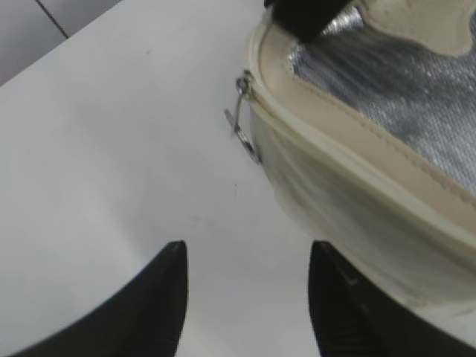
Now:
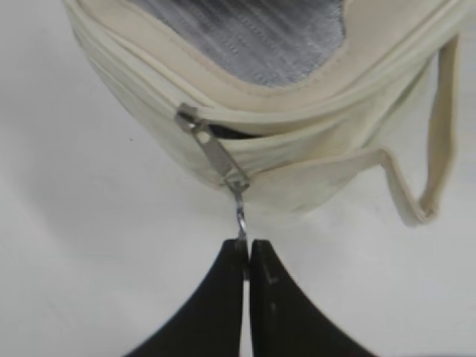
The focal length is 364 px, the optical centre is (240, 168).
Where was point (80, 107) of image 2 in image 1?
[187, 148]
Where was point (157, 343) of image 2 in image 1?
on the gripper
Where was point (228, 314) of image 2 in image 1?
on the gripper
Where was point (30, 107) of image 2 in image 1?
[137, 140]
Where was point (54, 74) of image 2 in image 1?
[163, 110]
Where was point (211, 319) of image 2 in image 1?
on the gripper
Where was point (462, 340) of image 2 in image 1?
out of view
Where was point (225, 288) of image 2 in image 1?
on the gripper
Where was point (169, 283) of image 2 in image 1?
out of view
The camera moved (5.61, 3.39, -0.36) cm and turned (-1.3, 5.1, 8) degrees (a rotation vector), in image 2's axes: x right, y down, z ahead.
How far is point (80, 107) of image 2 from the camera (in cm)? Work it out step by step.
Match in image 1: (187, 148)
Lens distortion: small
Corrected for the turn = (187, 148) rotated by (1.3, -5.1, -8) degrees = (150, 149)
Shift in x = 150 - 80 = 70 px
Pixels from centre = 150 - 240 = -90 px
Depth = (focal length · move right - pixels from centre · move ahead) / shift = (364 · 5.61 - (-90) · (-0.36)) / 70 = (2042.04 - 32.4) / 70 = 2009.64 / 70 = 28.7 cm
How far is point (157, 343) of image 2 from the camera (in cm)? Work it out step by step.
Match in image 1: it moves with the camera, so can't triangulate
Depth ≈ 6.5 cm
